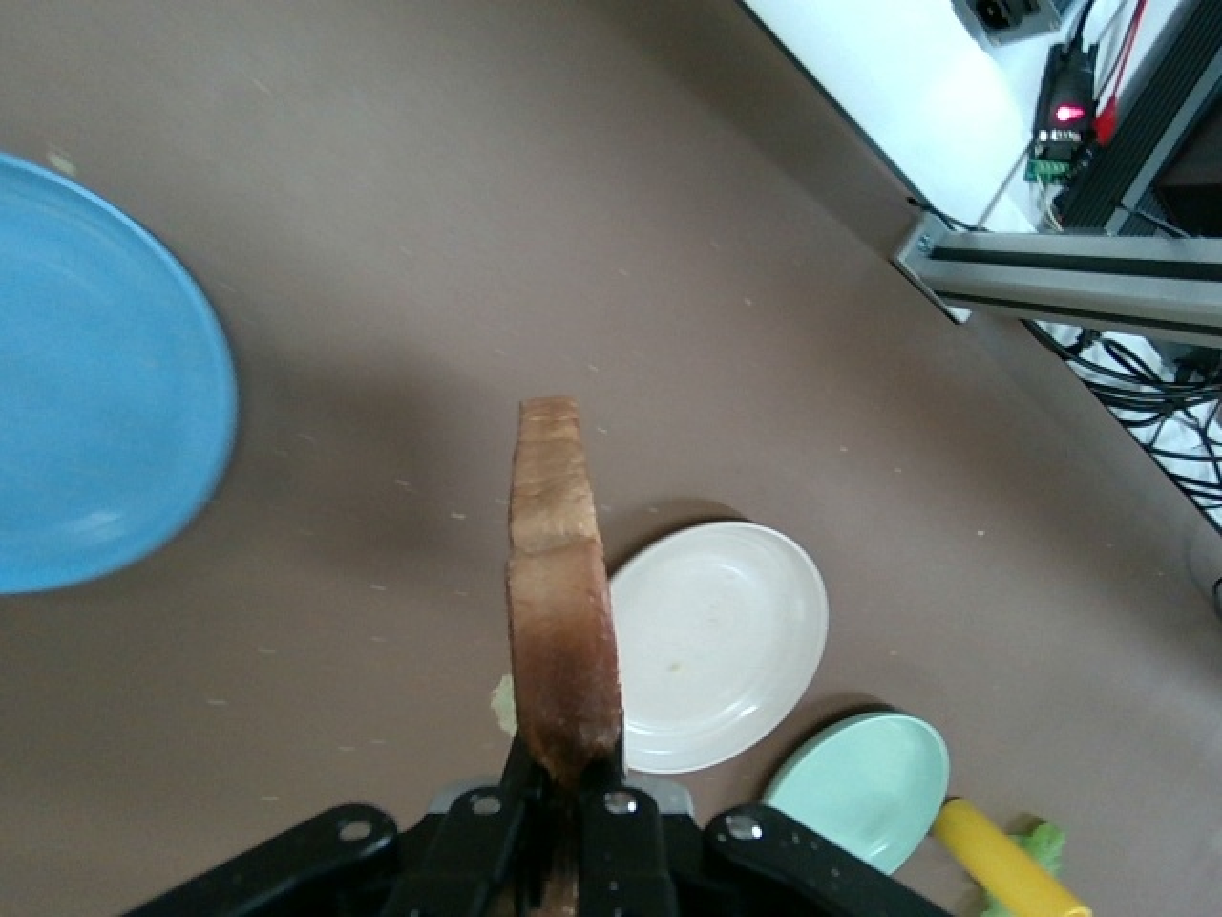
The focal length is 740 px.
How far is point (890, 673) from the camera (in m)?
0.641
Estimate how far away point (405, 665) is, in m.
0.470
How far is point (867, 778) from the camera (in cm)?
66.6
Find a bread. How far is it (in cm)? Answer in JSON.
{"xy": [562, 635], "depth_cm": 14.1}
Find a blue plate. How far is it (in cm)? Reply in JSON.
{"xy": [117, 367], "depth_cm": 35.5}
